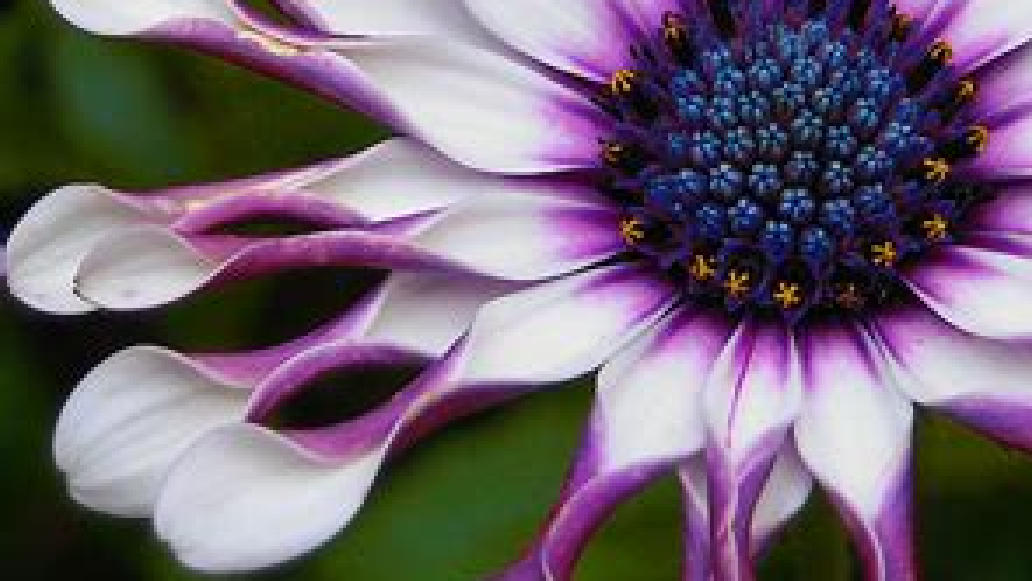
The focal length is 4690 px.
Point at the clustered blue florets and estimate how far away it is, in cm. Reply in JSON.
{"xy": [788, 145], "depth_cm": 17.5}
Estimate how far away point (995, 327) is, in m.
0.159
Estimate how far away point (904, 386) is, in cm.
16.0
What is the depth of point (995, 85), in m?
0.172
